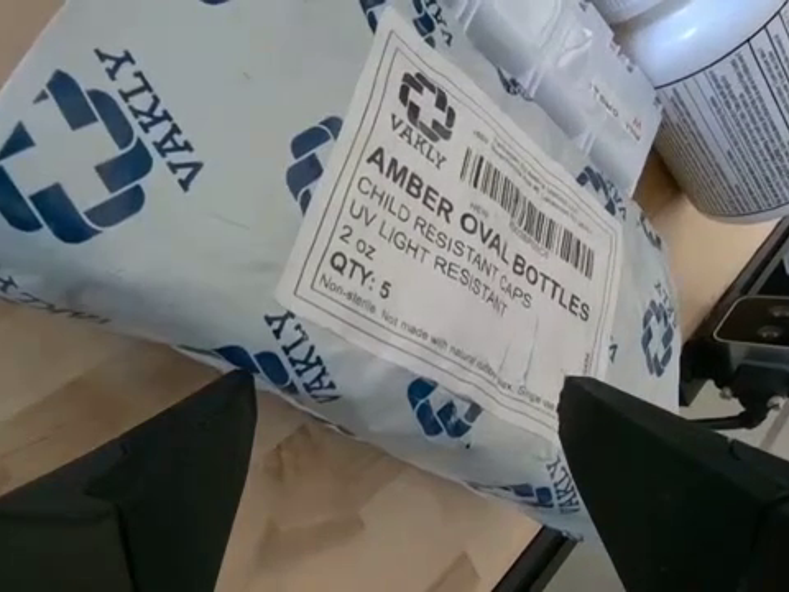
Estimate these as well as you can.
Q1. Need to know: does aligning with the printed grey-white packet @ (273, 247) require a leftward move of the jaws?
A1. yes

